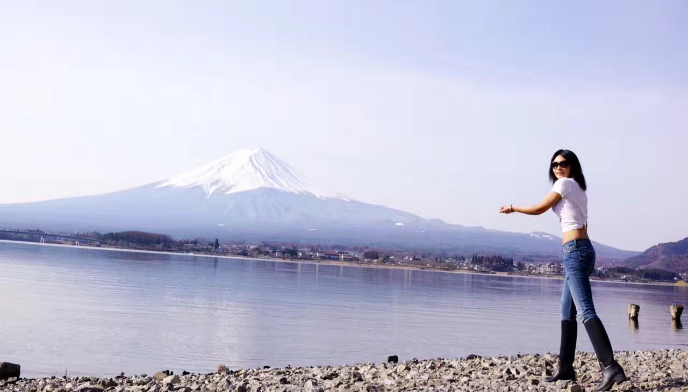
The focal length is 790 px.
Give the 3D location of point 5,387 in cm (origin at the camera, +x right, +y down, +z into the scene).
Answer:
(-373, 211, 874)

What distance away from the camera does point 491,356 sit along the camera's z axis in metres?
12.9

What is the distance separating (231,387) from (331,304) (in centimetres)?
2220

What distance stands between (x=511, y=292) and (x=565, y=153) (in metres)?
47.7

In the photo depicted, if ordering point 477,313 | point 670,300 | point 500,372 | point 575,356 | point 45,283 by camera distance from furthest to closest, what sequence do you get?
point 670,300, point 45,283, point 477,313, point 575,356, point 500,372

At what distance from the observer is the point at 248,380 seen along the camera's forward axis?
8250 mm

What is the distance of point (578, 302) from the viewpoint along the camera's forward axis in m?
6.53

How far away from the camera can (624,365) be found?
29.4 ft

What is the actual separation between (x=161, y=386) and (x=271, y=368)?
9.93 feet

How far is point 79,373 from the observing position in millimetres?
11477

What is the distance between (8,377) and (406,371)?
4.87m

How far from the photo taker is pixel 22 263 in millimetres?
56438

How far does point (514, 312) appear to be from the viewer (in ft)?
98.8

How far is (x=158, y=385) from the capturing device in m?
8.09

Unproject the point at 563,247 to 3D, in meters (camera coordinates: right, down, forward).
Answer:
(1.80, 0.42, 6.50)

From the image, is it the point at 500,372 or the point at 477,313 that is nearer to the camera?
the point at 500,372

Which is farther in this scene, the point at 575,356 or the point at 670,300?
the point at 670,300

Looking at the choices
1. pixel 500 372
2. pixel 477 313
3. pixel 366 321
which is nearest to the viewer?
pixel 500 372

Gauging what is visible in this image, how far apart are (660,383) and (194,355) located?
28.3 ft

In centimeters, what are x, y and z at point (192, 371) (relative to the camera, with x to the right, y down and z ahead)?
(-222, 257, 1161)

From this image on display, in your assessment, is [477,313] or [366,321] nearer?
[366,321]

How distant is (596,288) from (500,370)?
248 feet

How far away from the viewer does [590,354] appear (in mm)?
11703
